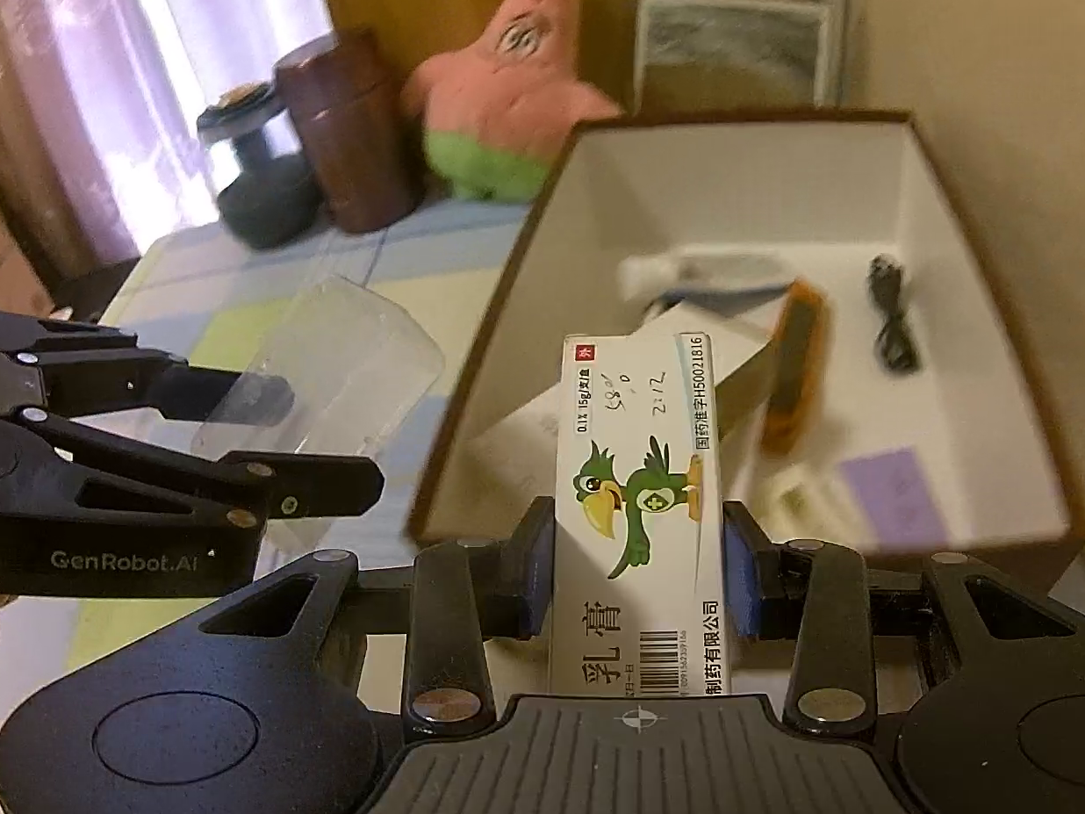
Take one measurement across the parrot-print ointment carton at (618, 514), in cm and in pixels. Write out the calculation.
Actual span ≈ 3.3 cm
Opposite edges: (556, 514), (720, 514)
Apparent span = 720 − 556 = 164 px
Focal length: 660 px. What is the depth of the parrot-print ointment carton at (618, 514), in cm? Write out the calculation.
Distance = focal length × actual span / apparent span = 660 × 3.3 / 164 = 13.3 cm
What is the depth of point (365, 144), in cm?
57.0
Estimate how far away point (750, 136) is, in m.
0.45
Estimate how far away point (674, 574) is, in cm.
12.3
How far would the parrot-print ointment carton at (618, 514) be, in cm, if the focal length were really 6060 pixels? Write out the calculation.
Distance = focal length × actual span / apparent span = 6060 × 3.3 / 164 = 121.9 cm
